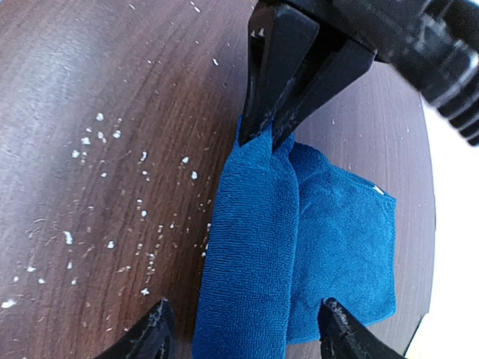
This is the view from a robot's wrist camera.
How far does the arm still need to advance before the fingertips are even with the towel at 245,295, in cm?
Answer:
0.9 centimetres forward.
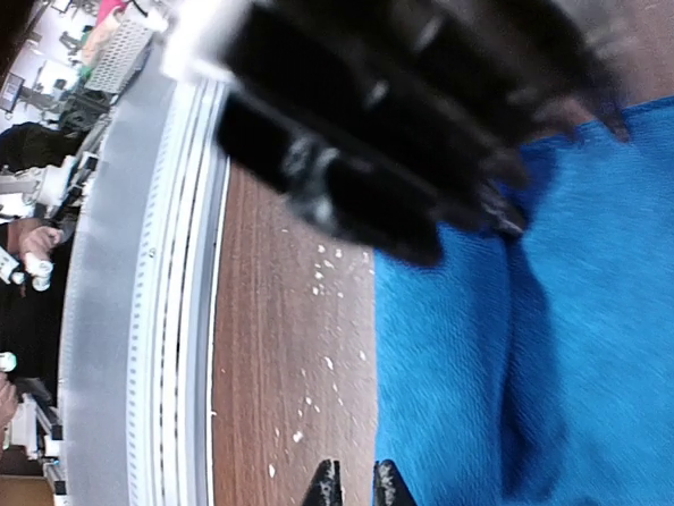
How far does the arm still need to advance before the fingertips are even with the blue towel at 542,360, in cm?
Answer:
3.6 centimetres forward.
